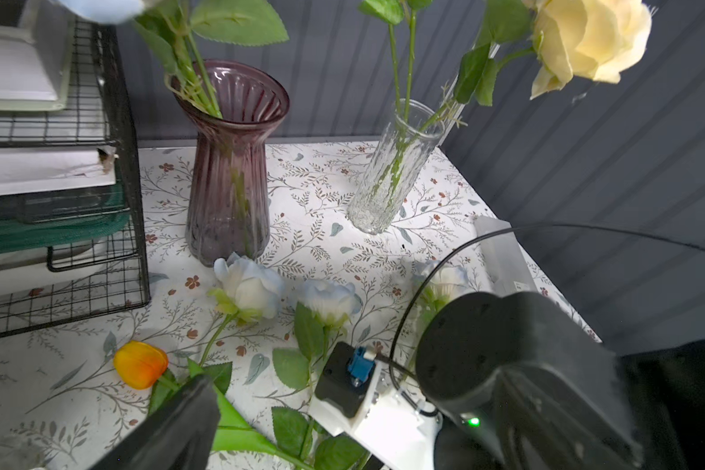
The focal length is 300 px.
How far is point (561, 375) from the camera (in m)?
0.109
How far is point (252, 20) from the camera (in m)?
0.172
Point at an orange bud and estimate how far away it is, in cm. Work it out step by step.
Position in the image: (139, 364)
Edges: (122, 347), (158, 379)
Size in pixels = √((158 − 122)² + (379 − 347)²) = 48 px
Actual size ≈ 4.3 cm
Distance from the camera = focal length × actual size ÷ size in pixels = 300 × 4.3 ÷ 48 = 26.9 cm
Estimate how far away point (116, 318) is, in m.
0.318
